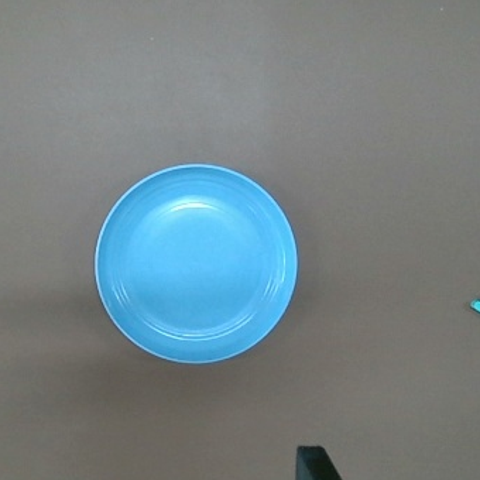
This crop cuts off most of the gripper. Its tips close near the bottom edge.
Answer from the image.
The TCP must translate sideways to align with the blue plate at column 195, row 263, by 3.4 cm to the right.
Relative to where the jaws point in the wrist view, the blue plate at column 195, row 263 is 1.6 cm up.
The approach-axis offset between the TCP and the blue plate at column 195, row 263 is 39.1 cm.
